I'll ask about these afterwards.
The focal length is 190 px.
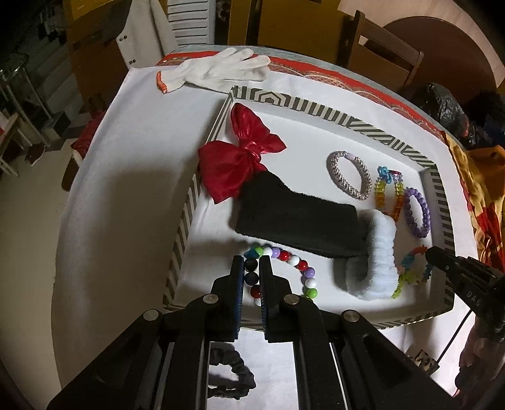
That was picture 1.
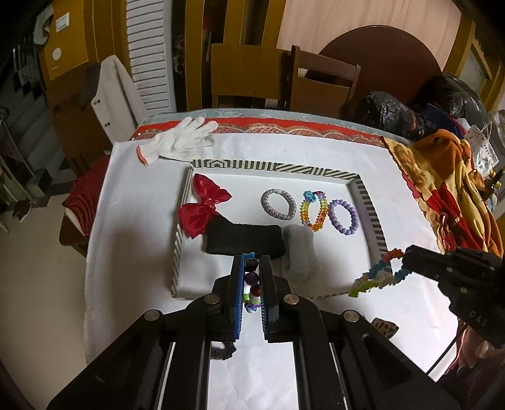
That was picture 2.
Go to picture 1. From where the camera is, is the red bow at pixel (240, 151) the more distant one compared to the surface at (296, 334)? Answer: yep
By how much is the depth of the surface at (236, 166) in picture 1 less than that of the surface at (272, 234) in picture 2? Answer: 0.111 metres
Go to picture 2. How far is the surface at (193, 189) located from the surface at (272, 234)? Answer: 0.149 metres
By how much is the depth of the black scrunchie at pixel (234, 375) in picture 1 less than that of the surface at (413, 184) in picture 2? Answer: 0.324 metres
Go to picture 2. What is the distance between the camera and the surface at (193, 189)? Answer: 0.309 metres
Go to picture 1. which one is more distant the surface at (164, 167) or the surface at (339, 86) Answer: the surface at (339, 86)
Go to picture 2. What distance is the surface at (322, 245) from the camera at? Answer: 0.300 metres
